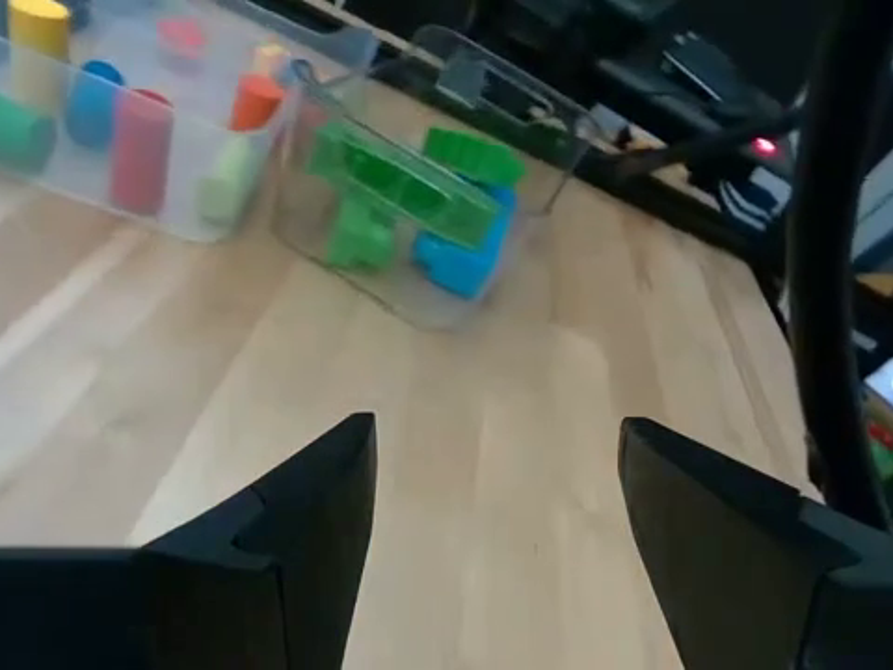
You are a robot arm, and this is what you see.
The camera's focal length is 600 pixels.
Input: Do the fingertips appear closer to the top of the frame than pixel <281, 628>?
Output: Yes.
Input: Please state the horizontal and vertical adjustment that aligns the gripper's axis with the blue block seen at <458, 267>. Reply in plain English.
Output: To center the blue block seen at <458, 267> on the tool axis, the gripper moves 8 millimeters right and 37 millimeters down.
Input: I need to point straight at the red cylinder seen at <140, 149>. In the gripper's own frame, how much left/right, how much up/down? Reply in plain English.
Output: To line the gripper up with the red cylinder seen at <140, 149> in its own frame, it should move 169 millimeters left and 42 millimeters up.
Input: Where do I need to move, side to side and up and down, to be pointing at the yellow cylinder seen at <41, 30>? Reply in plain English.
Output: The offset is 235 millimeters left and 107 millimeters up.
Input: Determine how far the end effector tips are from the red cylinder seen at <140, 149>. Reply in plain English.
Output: About 300 millimeters from the red cylinder seen at <140, 149>.
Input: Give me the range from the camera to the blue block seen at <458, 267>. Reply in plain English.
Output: The camera is 410 millimeters from the blue block seen at <458, 267>.
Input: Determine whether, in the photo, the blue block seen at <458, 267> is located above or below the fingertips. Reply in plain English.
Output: In the photo, the blue block seen at <458, 267> is above the fingertips.
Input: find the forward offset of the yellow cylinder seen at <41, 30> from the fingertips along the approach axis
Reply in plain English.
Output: Looks like 286 millimeters.
